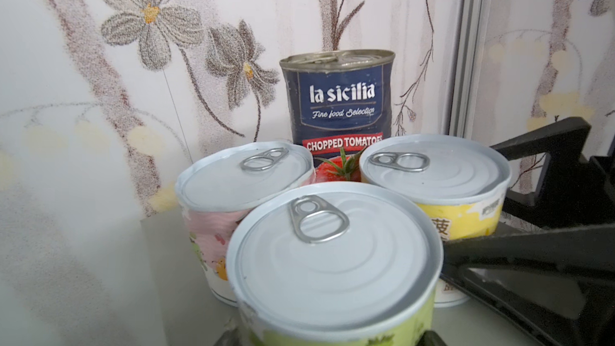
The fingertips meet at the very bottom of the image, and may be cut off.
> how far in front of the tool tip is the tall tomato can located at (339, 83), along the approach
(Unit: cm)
Around 9.6 cm to go.
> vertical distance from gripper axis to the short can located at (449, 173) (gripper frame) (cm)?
2.9 cm up relative to the gripper axis.
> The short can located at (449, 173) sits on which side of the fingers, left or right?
right
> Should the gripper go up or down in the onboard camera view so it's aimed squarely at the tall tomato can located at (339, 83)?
Looks like up.
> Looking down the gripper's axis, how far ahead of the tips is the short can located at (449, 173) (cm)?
6.3 cm ahead.
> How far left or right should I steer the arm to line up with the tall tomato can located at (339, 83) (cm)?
0.7 cm to the right or so.
